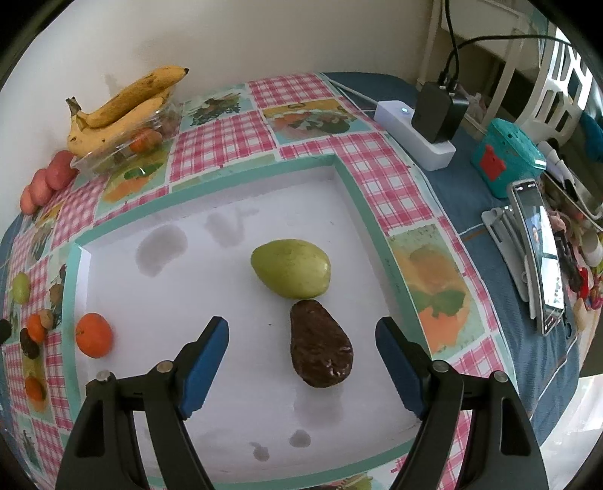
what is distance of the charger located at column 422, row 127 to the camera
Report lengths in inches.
Roughly 7.9 inches from the viewpoint.
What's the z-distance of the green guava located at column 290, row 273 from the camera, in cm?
13.4 centimetres from the camera.
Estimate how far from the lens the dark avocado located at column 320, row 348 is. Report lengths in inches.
Approximately 4.8 inches.
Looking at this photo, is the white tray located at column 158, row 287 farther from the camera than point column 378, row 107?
no
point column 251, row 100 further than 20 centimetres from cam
yes
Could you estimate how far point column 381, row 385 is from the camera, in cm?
13.4 centimetres from the camera.
